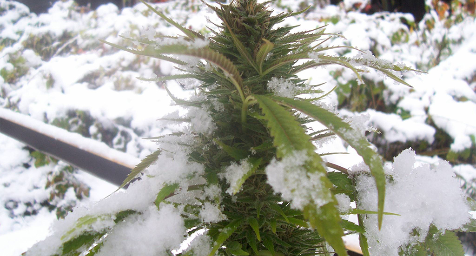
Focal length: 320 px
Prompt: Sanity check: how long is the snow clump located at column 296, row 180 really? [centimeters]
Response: 3.5 cm

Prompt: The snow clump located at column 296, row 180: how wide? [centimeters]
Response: 2.4 cm

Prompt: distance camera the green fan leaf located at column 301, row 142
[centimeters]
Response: 17.2 cm

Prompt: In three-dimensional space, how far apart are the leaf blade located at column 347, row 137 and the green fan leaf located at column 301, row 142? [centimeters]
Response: 2.5 cm

